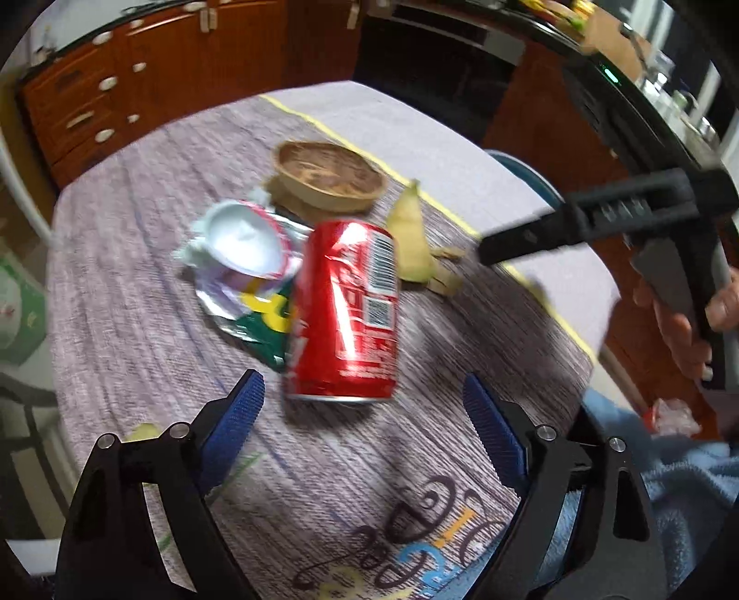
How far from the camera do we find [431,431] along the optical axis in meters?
0.162

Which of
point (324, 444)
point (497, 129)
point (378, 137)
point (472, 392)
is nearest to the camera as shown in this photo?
point (472, 392)

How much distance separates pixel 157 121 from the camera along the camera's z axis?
0.828 metres

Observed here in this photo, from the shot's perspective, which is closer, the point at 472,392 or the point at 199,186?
the point at 472,392

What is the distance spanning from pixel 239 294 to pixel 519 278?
0.244m

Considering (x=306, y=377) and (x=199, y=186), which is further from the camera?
(x=199, y=186)

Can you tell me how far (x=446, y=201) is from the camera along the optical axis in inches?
10.98

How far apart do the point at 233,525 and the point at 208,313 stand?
5.53 inches

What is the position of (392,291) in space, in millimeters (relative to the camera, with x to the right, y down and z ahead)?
(16, -5, 147)

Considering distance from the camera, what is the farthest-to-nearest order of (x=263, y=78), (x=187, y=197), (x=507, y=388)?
1. (x=263, y=78)
2. (x=187, y=197)
3. (x=507, y=388)

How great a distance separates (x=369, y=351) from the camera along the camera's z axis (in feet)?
0.418

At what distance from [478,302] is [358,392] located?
14.3 centimetres

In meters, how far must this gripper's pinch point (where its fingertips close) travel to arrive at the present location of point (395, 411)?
0.054

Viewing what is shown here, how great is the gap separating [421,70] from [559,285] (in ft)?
2.851

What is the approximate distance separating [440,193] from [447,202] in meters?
0.015

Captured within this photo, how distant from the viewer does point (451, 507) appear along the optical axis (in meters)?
0.138

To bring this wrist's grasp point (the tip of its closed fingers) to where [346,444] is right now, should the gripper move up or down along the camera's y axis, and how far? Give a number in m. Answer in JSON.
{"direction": "down", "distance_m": 0.050}

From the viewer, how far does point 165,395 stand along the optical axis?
14.3cm

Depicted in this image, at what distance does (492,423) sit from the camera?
83 millimetres

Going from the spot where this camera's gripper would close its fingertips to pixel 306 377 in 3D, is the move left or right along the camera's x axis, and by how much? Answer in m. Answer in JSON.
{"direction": "left", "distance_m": 0.024}

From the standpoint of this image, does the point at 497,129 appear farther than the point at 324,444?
Yes

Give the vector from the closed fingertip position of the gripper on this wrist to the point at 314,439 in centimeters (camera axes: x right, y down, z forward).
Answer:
(-2.7, 4.6, 1.9)

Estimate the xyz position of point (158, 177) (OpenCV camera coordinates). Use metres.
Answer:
(-0.227, -0.137, 0.236)

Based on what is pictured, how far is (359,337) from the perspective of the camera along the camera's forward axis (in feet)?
0.419

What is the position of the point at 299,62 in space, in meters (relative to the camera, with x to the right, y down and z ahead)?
(-0.301, -1.153, 0.988)

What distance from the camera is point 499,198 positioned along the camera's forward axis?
307 millimetres

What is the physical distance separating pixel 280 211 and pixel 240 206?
47 millimetres
